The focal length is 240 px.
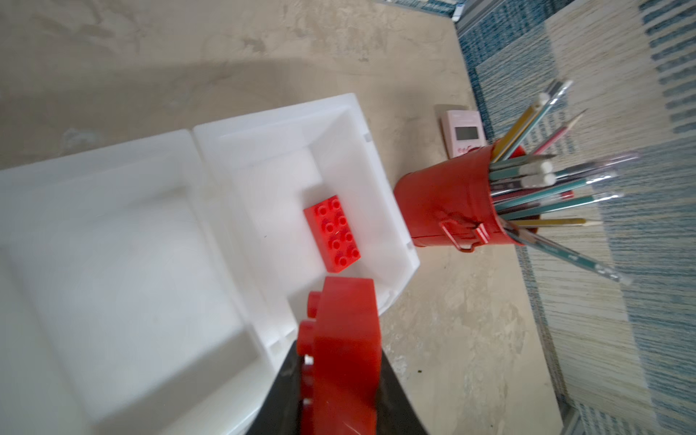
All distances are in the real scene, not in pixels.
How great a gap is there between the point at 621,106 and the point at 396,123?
31.5 centimetres

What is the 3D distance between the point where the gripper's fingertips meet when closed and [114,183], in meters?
0.13

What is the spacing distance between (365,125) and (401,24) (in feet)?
0.86

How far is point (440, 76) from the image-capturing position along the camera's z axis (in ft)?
1.27

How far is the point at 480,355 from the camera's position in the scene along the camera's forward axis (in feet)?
1.14

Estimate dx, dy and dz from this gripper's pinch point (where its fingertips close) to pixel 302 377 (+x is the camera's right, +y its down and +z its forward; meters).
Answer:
(-0.009, -0.004, -0.021)

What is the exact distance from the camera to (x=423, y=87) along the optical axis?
361 millimetres

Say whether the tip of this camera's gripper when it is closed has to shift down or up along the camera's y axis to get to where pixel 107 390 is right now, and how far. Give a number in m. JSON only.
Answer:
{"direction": "down", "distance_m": 0.058}

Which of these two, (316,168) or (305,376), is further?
(316,168)

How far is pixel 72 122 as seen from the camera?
0.17m

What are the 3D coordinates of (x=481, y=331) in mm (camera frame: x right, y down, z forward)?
(213, 165, 353)

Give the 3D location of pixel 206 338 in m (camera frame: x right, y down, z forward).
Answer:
(-0.098, 0.092, 0.187)

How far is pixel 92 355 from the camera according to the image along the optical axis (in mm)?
155

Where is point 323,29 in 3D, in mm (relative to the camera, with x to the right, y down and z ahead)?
(-12, -197, 285)

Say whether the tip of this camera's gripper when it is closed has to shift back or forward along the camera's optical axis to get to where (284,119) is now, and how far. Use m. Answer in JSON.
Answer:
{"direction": "forward", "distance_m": 0.064}

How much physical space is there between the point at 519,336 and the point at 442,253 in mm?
217

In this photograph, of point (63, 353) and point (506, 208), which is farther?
point (506, 208)

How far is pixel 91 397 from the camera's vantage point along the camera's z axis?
152mm

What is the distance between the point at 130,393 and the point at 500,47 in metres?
0.64

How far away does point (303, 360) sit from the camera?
76 mm

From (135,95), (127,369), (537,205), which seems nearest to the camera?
(127,369)

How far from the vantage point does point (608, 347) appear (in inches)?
15.91

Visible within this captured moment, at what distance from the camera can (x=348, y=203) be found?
23.2 centimetres

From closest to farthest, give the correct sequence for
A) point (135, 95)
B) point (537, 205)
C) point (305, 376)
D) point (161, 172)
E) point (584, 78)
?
point (305, 376), point (161, 172), point (135, 95), point (537, 205), point (584, 78)

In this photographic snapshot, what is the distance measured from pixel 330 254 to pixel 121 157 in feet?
0.53

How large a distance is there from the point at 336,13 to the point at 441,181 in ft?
0.75

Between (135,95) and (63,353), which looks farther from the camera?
(135,95)
